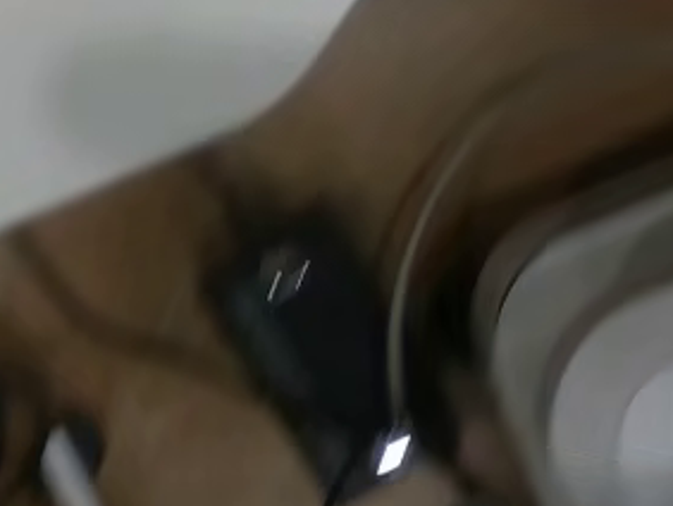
In this photo, of point x=638, y=87 and point x=13, y=48, the one closer to the camera is point x=13, y=48.
Of point x=375, y=96 and point x=89, y=22, the more remote from the camera is point x=375, y=96.
The segment joining point x=192, y=79 and point x=375, y=96 has a length of 21.7 cm.
